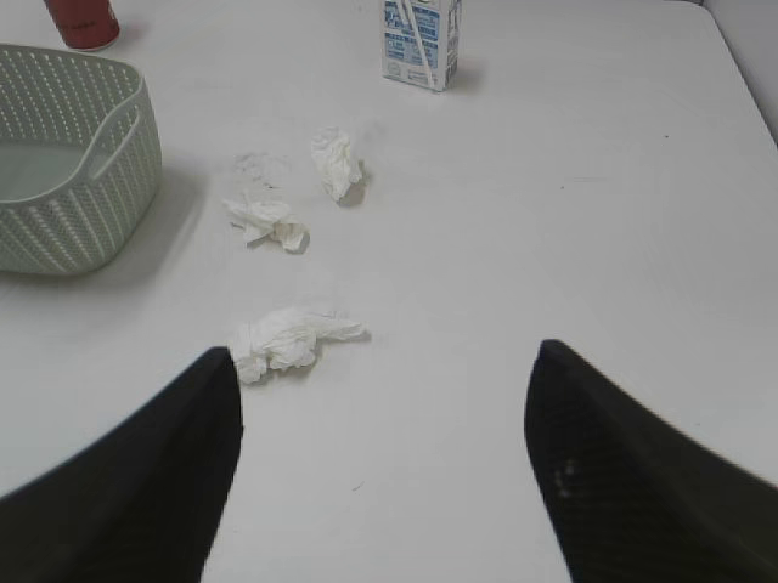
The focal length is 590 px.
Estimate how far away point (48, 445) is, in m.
0.342
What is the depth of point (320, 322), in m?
0.367
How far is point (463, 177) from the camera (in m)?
0.465
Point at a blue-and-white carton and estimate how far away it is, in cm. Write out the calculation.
Location: (422, 43)
Endpoints: (383, 46), (458, 46)
Span in the image = 458 - 383 = 75 px
True span: about 6.6 cm
Depth = focal length * true span / span in the image = 590 * 6.6 / 75 = 51.9 cm
